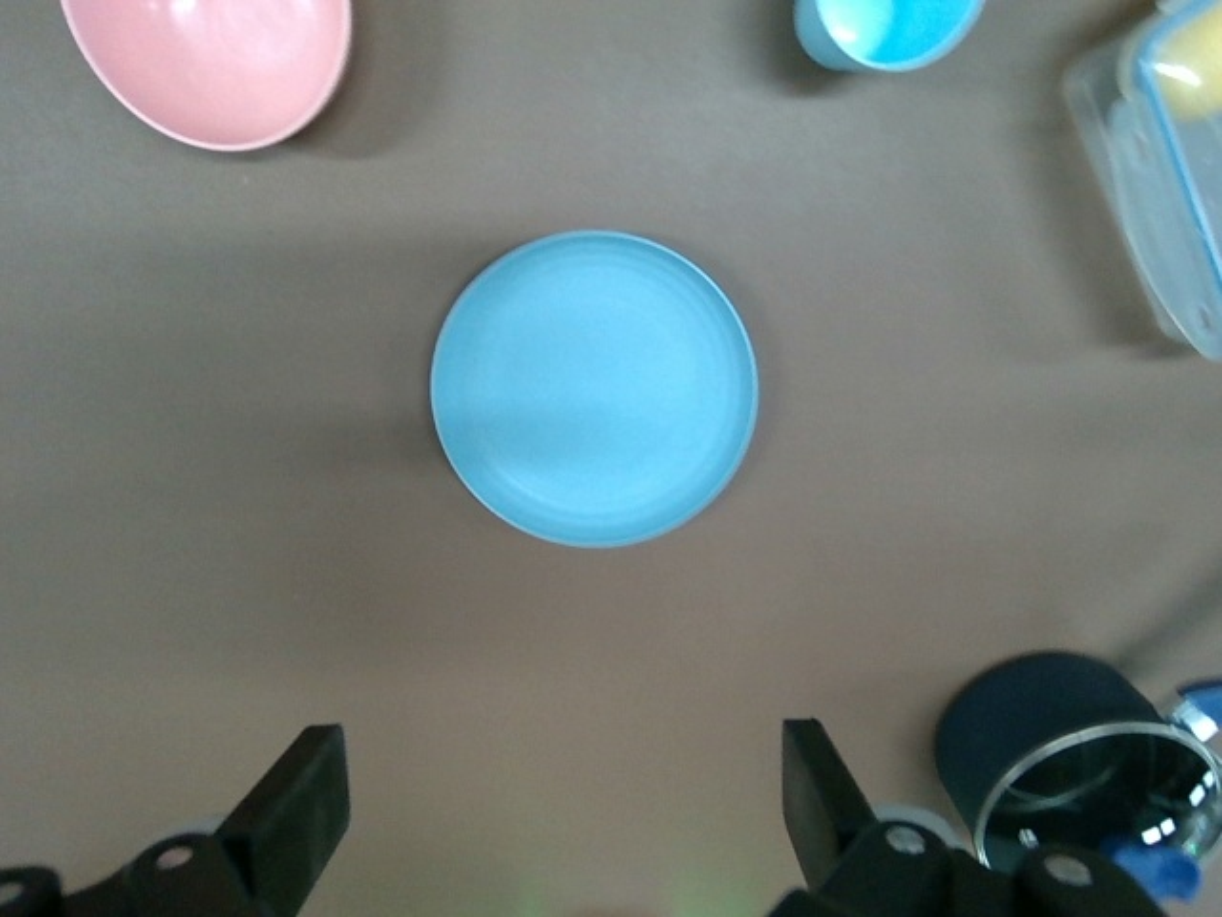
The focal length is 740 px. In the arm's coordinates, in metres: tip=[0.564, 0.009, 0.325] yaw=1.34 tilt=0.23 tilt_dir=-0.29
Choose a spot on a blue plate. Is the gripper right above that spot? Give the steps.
Blue plate: pixel (596, 390)
Going straight down, the gripper lands at: (599, 379)
Offset right in the image ≈ -0.002 m
Offset up in the image ≈ -0.008 m
Image right, in the arm's axes = (cos(yaw), sin(yaw)) = (cos(1.34), sin(1.34)) = (0.229, 0.973)
Image up, in the arm's axes = (-sin(yaw), cos(yaw)) = (-0.973, 0.229)
Move = offset right · image right + offset up · image up = -0.002 · (0.229, 0.973) + (-0.008) · (-0.973, 0.229) = (0.007, -0.004) m
Goal = tip + move = (0.564, 0.009) + (0.007, -0.004) = (0.571, 0.005) m
Length of the move = √(0.007² + (-0.004)²) = 0.008 m
Lined up (within 0.02 m)? 0.008 < 0.02, so yes
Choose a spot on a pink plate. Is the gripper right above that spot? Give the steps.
Pink plate: pixel (226, 75)
Going straight down, the gripper lands at: (599, 379)
Offset right in the image ≈ -0.202 m
Offset up in the image ≈ 0.176 m
Image right, in the arm's axes = (cos(yaw), sin(yaw)) = (cos(1.34), sin(1.34)) = (0.229, 0.973)
Image up, in the arm's axes = (-sin(yaw), cos(yaw)) = (-0.973, 0.229)
Move = offset right · image right + offset up · image up = -0.202 · (0.229, 0.973) + 0.176 · (-0.973, 0.229) = (-0.218, -0.156) m
Goal = tip + move = (0.564, 0.009) + (-0.218, -0.156) = (0.346, -0.147) m
Length of the move = √((-0.218)² + (-0.156)²) = 0.268 m
Lined up (within 0.02 m)? 0.268 ≥ 0.02, so no
